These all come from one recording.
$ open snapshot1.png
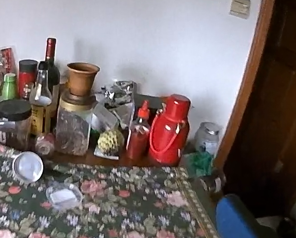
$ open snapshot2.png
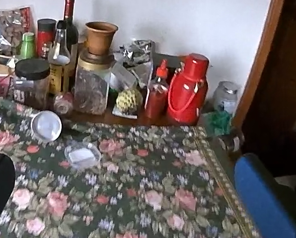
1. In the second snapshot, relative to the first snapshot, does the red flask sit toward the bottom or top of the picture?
top
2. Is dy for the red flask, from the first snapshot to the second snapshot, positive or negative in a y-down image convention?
negative
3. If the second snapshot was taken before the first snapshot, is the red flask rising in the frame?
no
